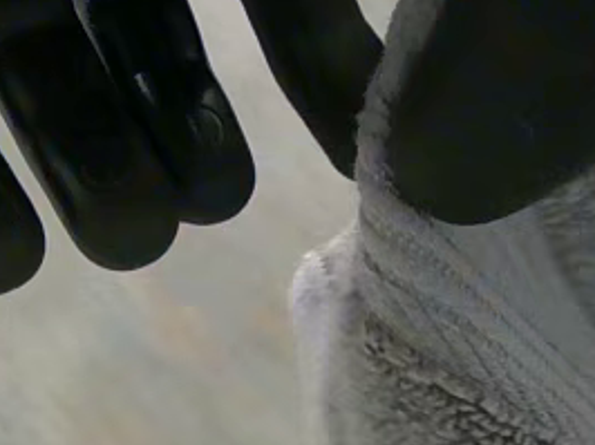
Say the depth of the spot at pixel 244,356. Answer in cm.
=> 55.7
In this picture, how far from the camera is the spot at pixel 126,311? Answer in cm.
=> 56.3
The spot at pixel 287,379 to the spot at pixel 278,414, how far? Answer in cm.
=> 2.3
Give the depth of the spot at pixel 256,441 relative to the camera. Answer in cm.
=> 54.9
